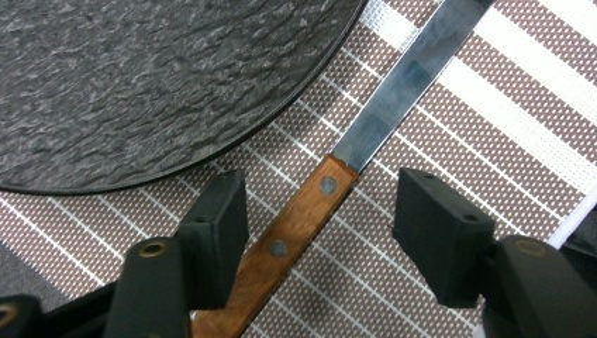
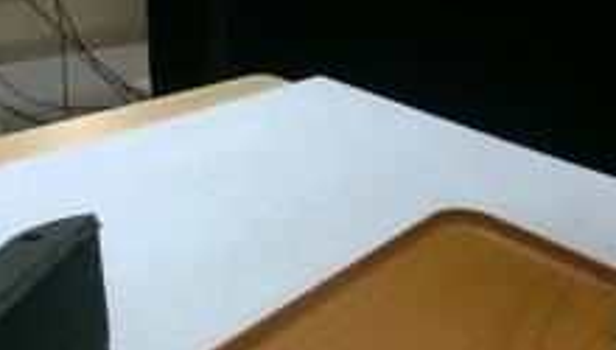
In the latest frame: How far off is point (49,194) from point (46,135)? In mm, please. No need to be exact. 131 mm
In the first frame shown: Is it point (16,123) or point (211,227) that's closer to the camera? point (211,227)
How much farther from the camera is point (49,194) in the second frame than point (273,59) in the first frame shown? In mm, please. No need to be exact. 350 mm
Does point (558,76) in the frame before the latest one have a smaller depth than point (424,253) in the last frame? yes
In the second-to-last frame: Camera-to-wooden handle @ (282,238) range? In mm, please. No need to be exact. 102 mm
